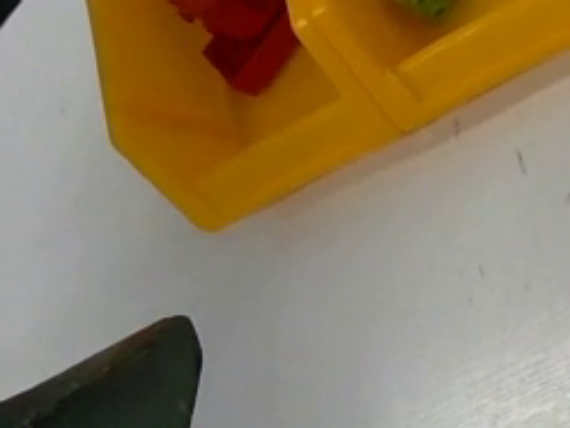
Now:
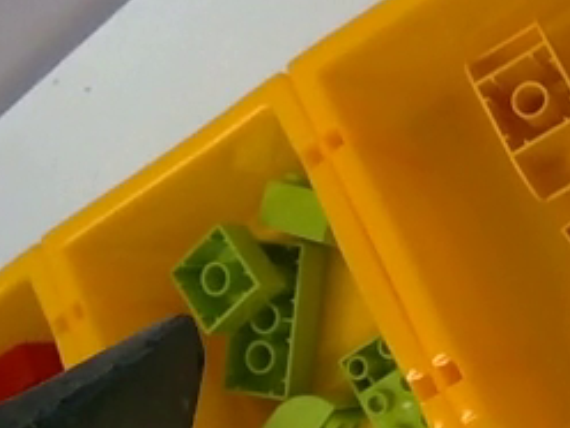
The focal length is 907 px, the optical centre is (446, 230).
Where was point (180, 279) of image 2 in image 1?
out of view
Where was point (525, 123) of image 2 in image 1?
out of view
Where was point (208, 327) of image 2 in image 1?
out of view
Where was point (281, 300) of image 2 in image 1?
out of view
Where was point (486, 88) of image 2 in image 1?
out of view
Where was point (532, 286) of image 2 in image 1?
out of view
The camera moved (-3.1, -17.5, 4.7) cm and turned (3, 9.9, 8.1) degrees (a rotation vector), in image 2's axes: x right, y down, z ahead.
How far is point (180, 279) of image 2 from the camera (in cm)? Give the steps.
Same point in image 1: out of view, so can't triangulate
Depth by eye ≈ 35.3 cm
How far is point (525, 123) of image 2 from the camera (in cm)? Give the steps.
Same point in image 1: out of view, so can't triangulate
Depth by eye ≈ 32.3 cm
